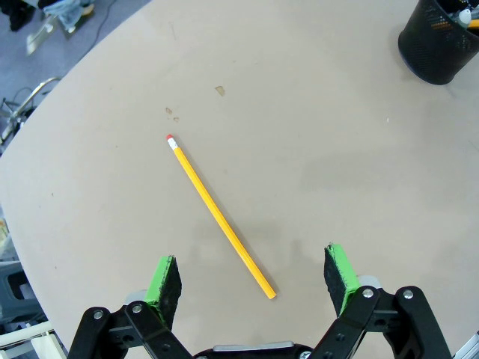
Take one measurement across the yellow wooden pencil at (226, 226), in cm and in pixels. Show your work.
True size ≈ 18.5 cm
Edges: (167, 136), (273, 298)
Size in the image = √((273 − 167)² + (298 − 136)²) = 194 px
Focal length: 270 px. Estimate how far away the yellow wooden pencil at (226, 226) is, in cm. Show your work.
Distance from the camera = focal length × true size ÷ size in the image = 270 × 18.5 ÷ 194 = 25.7 cm
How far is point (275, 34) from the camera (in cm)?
26.1
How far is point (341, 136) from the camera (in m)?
0.24
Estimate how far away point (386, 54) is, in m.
0.24
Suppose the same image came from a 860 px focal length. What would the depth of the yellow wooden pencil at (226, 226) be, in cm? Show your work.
Distance from the camera = focal length × true size ÷ size in the image = 860 × 18.5 ÷ 194 = 82.0 cm
